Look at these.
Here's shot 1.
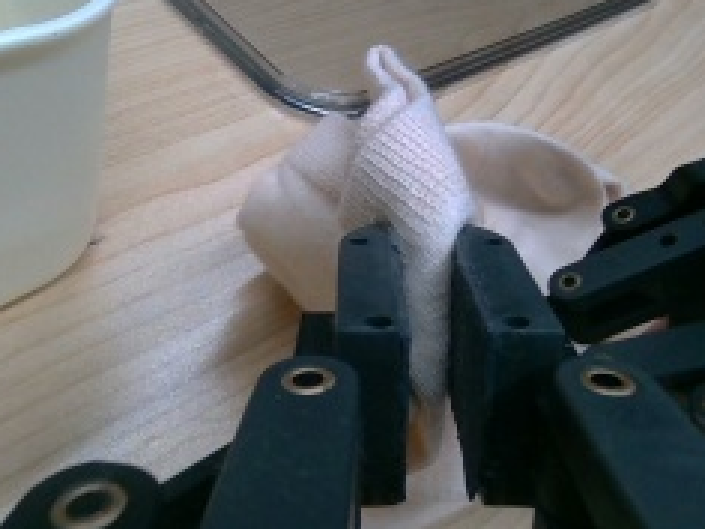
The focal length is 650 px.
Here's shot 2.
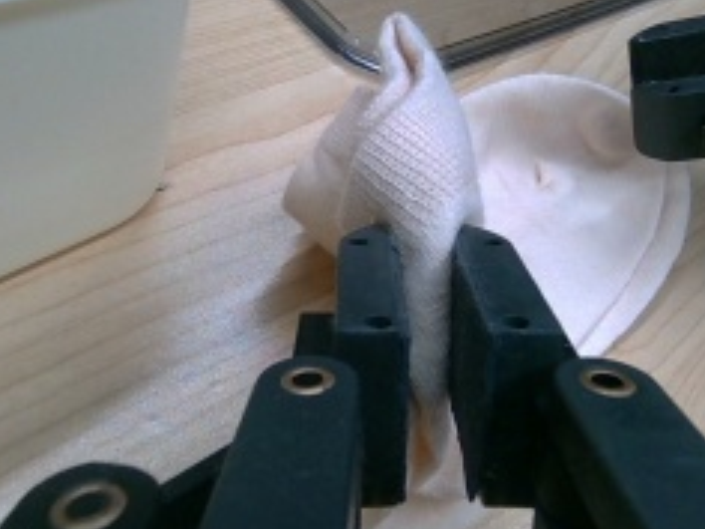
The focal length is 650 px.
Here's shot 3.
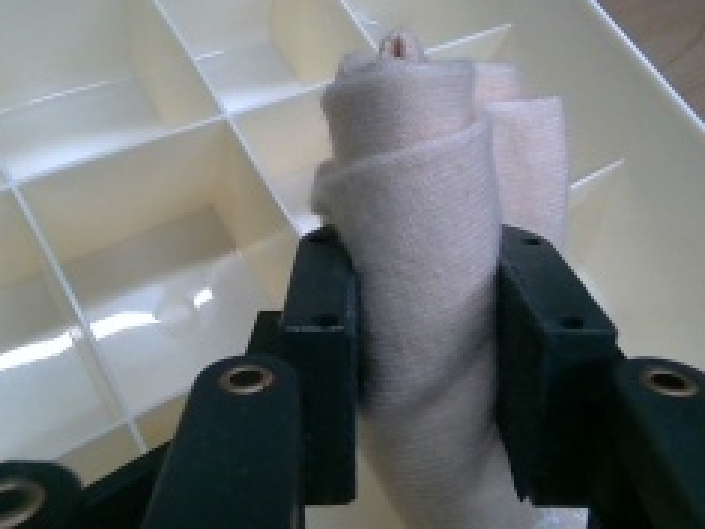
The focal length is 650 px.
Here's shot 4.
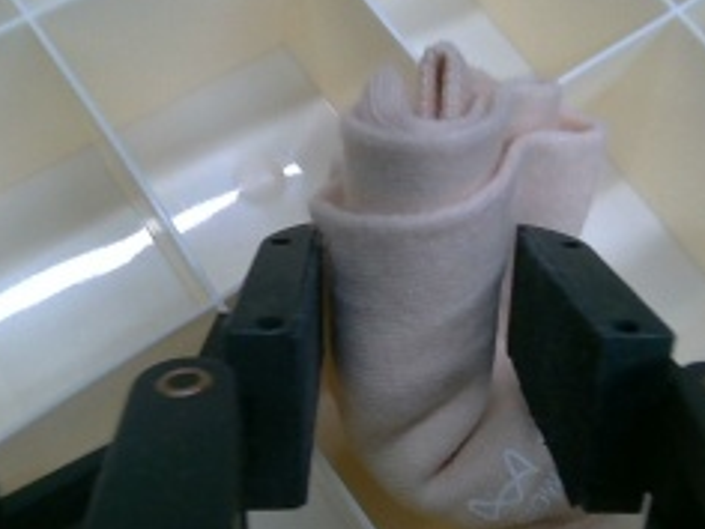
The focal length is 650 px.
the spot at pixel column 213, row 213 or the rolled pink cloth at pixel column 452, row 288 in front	rolled pink cloth at pixel column 452, row 288
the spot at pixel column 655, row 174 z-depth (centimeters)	17
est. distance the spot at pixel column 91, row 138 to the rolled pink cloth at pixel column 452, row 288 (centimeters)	11
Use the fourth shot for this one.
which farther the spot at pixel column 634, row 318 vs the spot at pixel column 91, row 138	spot at pixel column 91, row 138
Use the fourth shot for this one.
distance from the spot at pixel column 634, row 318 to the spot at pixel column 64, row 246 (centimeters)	13
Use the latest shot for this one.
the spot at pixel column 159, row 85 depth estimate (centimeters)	15
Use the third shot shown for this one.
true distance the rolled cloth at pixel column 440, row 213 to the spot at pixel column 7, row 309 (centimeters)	15
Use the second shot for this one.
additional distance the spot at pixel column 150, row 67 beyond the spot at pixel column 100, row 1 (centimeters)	2
